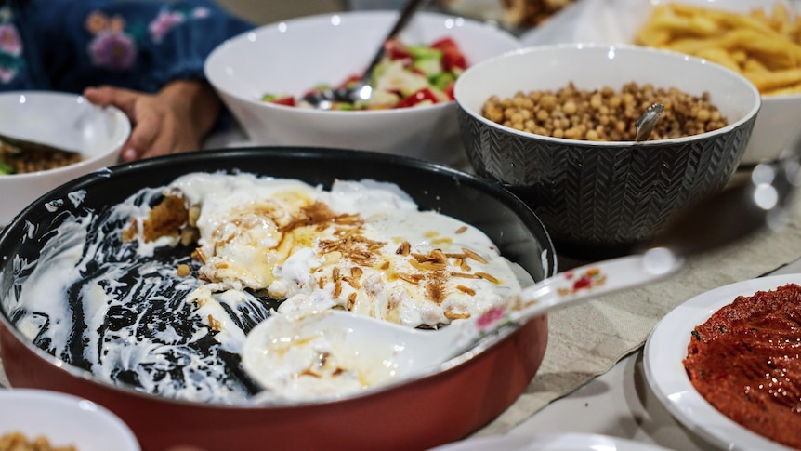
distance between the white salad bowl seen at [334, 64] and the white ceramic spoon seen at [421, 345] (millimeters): 416
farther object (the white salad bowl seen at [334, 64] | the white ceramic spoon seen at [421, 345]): white salad bowl
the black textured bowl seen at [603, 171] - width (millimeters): 173
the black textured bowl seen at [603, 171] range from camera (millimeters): 643
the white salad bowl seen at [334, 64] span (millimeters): 252
